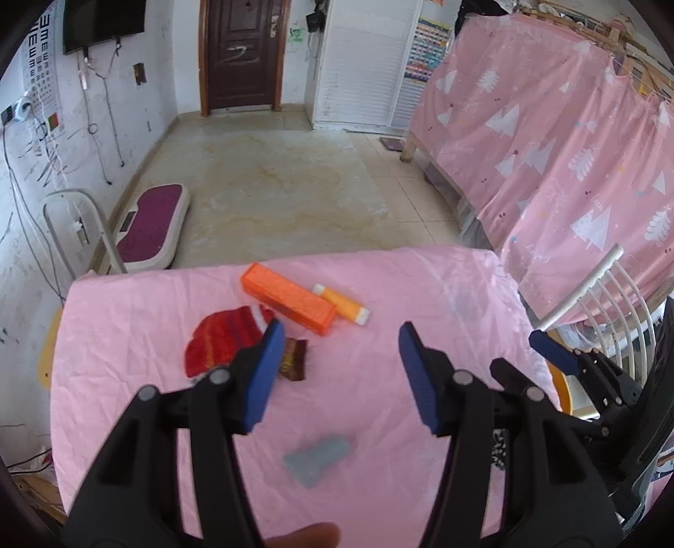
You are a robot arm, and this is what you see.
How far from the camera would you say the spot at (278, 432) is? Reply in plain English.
The depth at the spot at (278, 432) is 0.17m.
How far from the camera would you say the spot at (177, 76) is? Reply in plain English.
The depth at the spot at (177, 76) is 1.72m.
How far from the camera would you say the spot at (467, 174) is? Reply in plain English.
The depth at the spot at (467, 174) is 1.37m.
